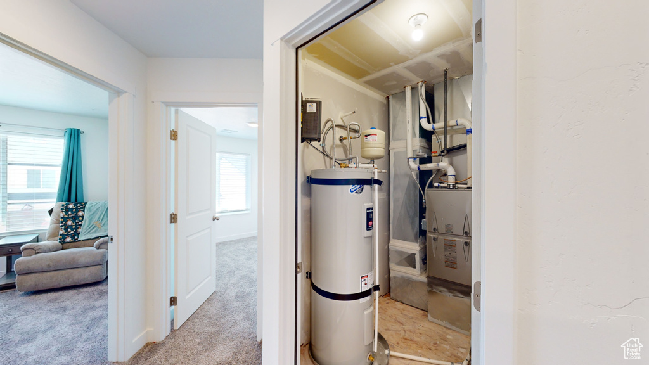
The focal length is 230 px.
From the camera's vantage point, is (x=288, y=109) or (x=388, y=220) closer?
(x=288, y=109)

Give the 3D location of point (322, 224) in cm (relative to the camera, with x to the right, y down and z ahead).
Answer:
(-1, 31, 172)

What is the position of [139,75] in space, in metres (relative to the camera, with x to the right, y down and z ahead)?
(-1.53, -0.89, 1.93)

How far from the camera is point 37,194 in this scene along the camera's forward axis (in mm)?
3545

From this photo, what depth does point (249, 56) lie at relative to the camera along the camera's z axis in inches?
80.1

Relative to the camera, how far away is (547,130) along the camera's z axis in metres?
0.42

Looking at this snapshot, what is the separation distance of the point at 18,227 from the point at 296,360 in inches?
189

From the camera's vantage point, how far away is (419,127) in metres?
2.59

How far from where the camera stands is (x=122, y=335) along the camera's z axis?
1.76m

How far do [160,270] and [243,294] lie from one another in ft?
3.53

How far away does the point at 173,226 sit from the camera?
7.08ft

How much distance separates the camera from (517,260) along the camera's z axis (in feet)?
1.48

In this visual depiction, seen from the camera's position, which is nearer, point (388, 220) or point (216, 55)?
point (216, 55)

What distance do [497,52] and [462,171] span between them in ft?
7.28

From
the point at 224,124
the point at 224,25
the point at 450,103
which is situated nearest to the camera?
the point at 224,25

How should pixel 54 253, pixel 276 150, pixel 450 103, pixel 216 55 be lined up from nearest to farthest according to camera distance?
pixel 276 150, pixel 216 55, pixel 450 103, pixel 54 253

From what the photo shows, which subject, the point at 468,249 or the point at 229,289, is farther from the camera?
the point at 229,289

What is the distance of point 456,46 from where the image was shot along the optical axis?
1837 millimetres

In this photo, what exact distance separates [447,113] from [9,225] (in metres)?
5.98

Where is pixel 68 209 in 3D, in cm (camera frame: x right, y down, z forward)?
(-373, 39, 340)

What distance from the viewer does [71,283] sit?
289cm

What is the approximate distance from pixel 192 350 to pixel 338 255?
4.76 ft

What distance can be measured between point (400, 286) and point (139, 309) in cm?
248
